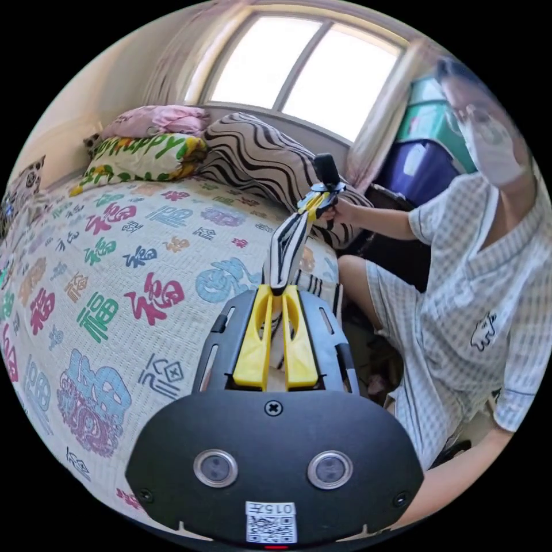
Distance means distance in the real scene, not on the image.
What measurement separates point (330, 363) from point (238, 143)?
105.6 centimetres

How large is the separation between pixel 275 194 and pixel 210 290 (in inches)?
26.91

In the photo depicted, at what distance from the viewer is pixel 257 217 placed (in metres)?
0.767

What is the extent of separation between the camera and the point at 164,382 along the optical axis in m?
0.220

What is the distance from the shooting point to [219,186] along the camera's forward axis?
93.1 centimetres

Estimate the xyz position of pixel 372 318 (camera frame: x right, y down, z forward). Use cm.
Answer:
(38.6, 15.2, 58.7)

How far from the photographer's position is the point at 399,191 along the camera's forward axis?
0.686 meters

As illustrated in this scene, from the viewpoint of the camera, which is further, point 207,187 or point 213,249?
point 207,187

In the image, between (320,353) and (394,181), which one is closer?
(320,353)

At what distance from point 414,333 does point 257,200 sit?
106.6 centimetres

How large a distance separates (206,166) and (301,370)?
1334mm

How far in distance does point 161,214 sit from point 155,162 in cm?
53.9

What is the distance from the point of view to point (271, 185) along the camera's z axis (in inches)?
30.61

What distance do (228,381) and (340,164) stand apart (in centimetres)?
147.3

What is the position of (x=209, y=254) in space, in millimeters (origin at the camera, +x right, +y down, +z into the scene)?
(-217, -85, 471)

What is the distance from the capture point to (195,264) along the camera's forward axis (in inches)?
16.66

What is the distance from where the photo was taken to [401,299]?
0.502 meters

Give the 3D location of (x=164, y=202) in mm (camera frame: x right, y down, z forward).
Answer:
(-534, -371, 583)

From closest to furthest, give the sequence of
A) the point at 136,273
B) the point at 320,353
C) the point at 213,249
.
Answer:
the point at 320,353 < the point at 136,273 < the point at 213,249

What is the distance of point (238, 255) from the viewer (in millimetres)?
520

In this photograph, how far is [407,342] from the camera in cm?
41.1

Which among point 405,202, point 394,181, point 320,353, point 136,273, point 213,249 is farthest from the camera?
point 394,181

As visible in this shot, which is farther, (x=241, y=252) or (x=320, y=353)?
(x=241, y=252)
